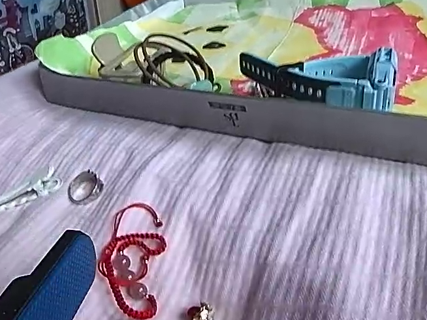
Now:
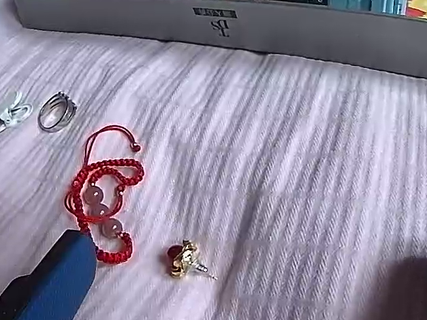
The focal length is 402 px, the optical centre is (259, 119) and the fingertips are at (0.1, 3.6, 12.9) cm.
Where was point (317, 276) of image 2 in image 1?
out of view
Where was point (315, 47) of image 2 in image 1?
[314, 137]
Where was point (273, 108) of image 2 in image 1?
[277, 192]
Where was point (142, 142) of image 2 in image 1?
[163, 219]
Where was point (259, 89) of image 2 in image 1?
[265, 175]
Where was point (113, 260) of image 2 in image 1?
[141, 316]
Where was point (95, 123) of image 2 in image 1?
[122, 200]
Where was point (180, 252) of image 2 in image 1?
[198, 312]
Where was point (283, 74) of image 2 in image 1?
[285, 162]
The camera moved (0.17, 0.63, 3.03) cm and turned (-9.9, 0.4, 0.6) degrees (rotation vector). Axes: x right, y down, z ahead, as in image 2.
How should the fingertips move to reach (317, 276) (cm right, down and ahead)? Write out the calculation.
Same point in image 1: out of view, so can't triangulate
Depth by eye: about 11.5 cm
Right of the camera: about 1.8 cm
Down from the camera: about 4.8 cm
From the fingertips = (right, down, depth) - fingertips = (1.8, 4.8, 11.5) - (0.1, 3.6, 12.9) = (1.7, 1.2, -1.4) cm
Between the fingers? yes
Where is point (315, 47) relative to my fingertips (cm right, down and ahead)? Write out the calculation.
Same point in image 1: (314, 137)
Lens distortion: too large to triangulate
Depth by eye: about 19.0 cm
Right of the camera = (x - centre x) * depth / focal length = (315 - 259) * 19.0 / 402 = 2.6 cm
Down from the camera = (y - centre y) * depth / focal length = (47 - 119) * 19.0 / 402 = -3.4 cm
From the fingertips = (right, down, depth) - fingertips = (2.6, -3.4, 19.0) - (0.1, 3.6, 12.9) = (2.5, -7.0, 6.1) cm
Between the fingers? no
